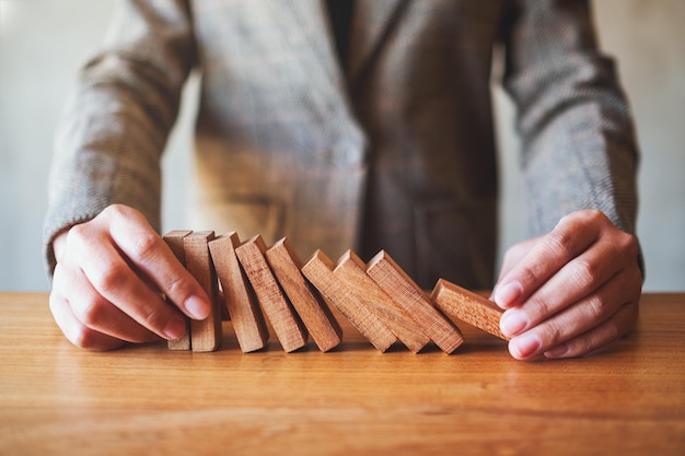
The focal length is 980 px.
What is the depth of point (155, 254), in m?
0.597
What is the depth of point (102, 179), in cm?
72.2
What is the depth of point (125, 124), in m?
0.808
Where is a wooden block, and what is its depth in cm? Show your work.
Location: (237, 294)
Opposite edges: (219, 236), (256, 349)
Size in the image = sqrt((256 - 219)^2 + (349 - 236)^2) = 119 px
Physical size ≈ 7.4 cm
Depth = focal length * physical size / size in the image = 980 * 7.4 / 119 = 60.9 cm
